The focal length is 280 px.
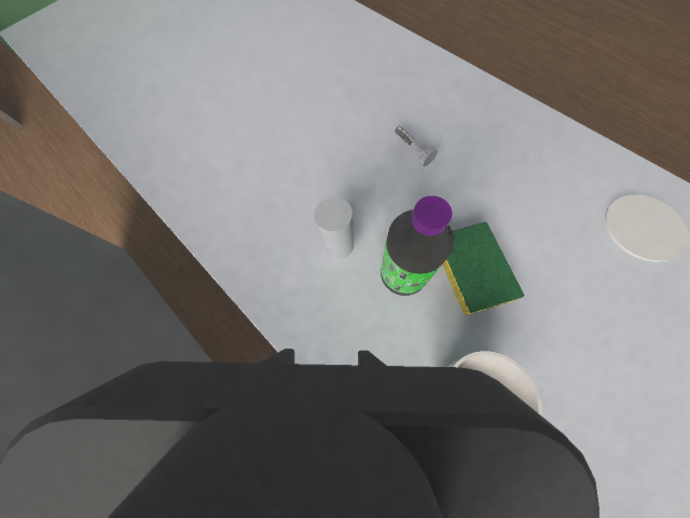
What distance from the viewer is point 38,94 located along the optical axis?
62.82 inches

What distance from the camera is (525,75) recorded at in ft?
4.745

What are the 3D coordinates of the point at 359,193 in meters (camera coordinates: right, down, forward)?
(0.022, -0.099, 0.427)

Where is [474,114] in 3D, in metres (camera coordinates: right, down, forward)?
(0.215, -0.238, 0.467)

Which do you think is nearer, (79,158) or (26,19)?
(26,19)

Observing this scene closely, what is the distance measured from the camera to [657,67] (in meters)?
1.416

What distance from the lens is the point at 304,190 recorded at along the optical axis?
1.425 ft

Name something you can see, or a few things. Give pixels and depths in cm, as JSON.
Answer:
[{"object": "bottle", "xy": [417, 246], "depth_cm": 24.7}, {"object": "cylinder", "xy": [335, 227], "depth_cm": 31.0}, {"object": "bolt", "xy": [417, 148], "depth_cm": 42.7}, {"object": "coaster", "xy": [646, 228], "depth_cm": 38.0}, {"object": "sponge", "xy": [480, 270], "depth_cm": 34.8}]

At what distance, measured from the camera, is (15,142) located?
1.477 m

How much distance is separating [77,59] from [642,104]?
2130 millimetres

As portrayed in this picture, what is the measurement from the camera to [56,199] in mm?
1339

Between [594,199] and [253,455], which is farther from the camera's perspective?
[594,199]

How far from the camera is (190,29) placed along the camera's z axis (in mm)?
583

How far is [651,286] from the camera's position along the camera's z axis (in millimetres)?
357

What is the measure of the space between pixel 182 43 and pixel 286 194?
433 mm

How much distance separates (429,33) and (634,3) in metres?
1.161

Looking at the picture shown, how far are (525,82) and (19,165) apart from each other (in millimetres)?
2590

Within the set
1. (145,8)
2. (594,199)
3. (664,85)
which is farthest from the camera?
(664,85)
